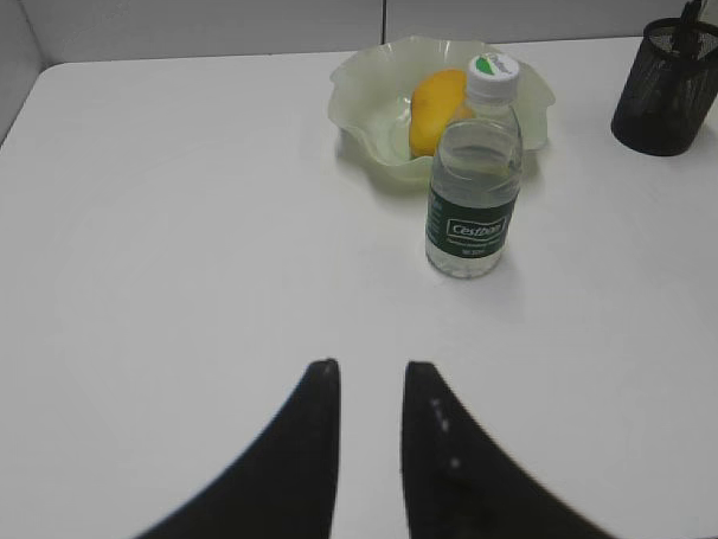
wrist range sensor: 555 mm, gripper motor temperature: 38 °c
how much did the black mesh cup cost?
can't tell from a photo
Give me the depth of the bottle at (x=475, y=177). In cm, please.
Roughly 38.9 centimeters.
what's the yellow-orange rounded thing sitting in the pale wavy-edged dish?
it looks like a mango, or maybe a toy one.
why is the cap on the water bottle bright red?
it isn't red, the cap is white with a bit of green on top.
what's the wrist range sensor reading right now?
the wrist range sensor reads 555 mm.
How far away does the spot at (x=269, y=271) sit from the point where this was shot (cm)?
About 46.7 centimeters from the camera.
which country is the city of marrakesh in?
morocco
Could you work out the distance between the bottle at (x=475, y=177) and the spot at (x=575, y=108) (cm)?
~29.6 centimeters
